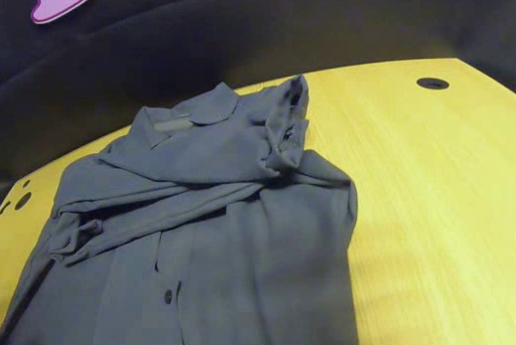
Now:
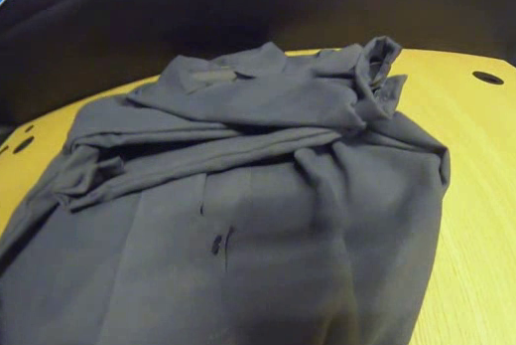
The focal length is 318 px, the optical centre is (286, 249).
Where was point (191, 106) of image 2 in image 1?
[148, 167]
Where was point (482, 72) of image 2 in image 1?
[427, 77]
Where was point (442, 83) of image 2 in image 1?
[379, 99]
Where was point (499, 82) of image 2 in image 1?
[444, 85]
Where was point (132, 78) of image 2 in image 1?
[108, 130]
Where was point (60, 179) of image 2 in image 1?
[52, 241]
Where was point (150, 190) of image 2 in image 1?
[121, 247]
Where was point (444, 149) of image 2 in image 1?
[350, 182]
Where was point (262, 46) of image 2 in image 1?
[215, 88]
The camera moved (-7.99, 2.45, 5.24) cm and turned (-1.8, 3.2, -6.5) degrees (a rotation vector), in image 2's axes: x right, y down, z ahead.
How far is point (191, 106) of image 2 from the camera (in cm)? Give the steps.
Match in image 1: (148, 167)
Lens distortion: too large to triangulate
Estimated depth ~ 31.3 cm
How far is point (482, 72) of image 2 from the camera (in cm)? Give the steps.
Match in image 1: (427, 77)
Lens distortion: too large to triangulate
Estimated depth ~ 39.2 cm
